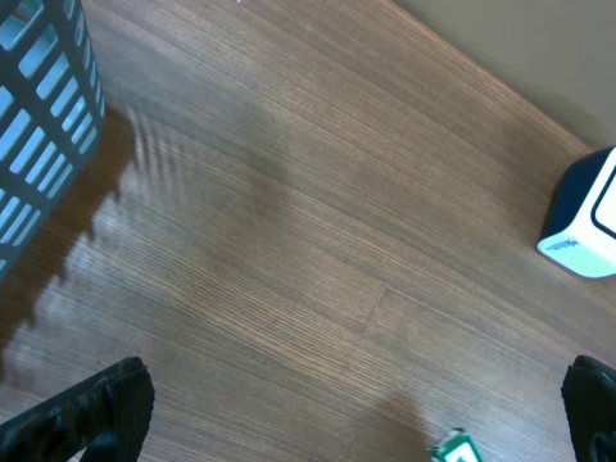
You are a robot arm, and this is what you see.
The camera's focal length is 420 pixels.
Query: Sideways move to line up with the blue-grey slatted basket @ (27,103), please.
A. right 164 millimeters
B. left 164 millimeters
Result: B
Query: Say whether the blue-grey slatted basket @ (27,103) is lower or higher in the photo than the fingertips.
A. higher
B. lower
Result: A
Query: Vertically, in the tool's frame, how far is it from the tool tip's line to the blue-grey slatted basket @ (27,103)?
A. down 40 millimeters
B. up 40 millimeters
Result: B
